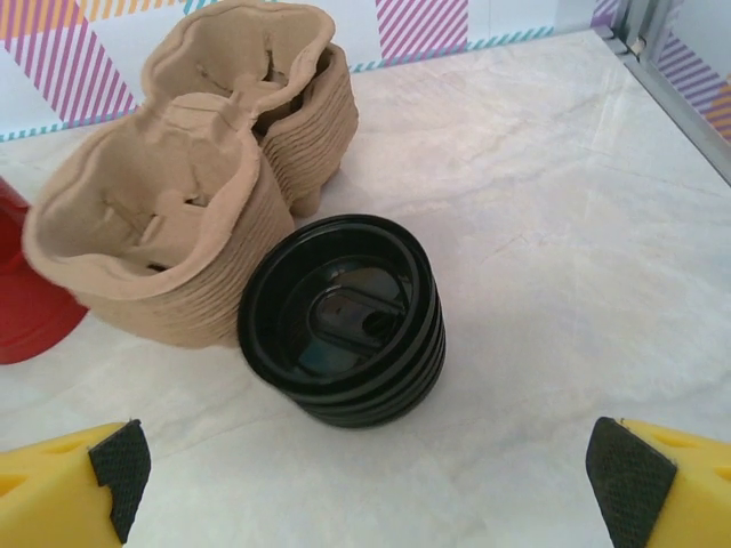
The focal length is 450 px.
How close are the fingertips to the red cup near (25, 303), distance-wise?
[A] 20.2 in [B] 10.4 in
[B]
